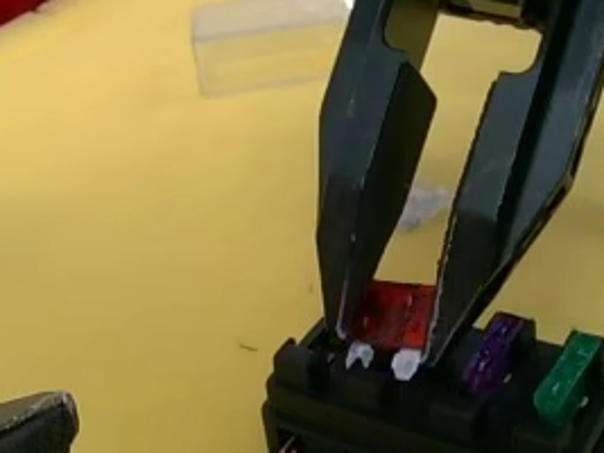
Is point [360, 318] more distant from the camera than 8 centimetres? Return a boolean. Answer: true
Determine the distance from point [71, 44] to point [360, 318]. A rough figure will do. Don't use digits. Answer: twenty-nine centimetres
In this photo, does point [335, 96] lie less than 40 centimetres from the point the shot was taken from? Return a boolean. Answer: true
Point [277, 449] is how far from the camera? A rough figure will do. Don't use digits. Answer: eighteen centimetres
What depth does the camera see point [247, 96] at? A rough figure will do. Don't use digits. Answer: thirty-four centimetres
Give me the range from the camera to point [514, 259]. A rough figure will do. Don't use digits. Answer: sixteen centimetres
